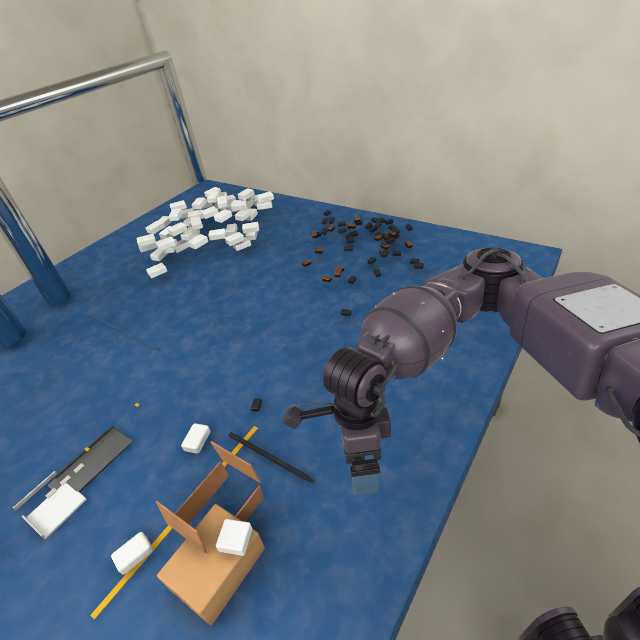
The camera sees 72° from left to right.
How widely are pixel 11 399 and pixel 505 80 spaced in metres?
2.39

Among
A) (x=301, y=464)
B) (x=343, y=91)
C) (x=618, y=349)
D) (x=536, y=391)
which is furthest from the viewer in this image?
(x=343, y=91)

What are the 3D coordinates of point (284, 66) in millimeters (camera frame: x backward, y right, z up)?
(-2701, -219, 1567)

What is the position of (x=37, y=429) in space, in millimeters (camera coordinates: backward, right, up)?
(-1121, -725, -281)

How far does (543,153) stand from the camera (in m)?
2.19

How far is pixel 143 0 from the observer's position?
299.5 centimetres

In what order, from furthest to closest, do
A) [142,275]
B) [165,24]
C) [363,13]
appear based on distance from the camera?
[165,24], [363,13], [142,275]

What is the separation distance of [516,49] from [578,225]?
3.034 feet

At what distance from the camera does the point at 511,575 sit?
4.733 ft

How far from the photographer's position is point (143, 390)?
1.18 metres

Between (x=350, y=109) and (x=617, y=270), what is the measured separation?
5.742 feet

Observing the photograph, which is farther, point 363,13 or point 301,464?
point 363,13

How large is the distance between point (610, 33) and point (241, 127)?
89.08 inches

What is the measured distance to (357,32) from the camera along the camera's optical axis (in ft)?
7.68

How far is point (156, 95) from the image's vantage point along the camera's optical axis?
3356mm

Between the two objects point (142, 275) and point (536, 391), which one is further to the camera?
point (536, 391)

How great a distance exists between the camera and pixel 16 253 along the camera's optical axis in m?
1.38

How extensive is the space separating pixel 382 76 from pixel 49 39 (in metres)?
2.05

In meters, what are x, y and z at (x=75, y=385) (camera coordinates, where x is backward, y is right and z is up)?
(-1.227, -0.687, -0.184)

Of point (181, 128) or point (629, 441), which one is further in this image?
point (181, 128)

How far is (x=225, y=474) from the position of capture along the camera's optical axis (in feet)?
3.06

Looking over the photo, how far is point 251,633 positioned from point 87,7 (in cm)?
353.1

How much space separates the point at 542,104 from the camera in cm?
206.9
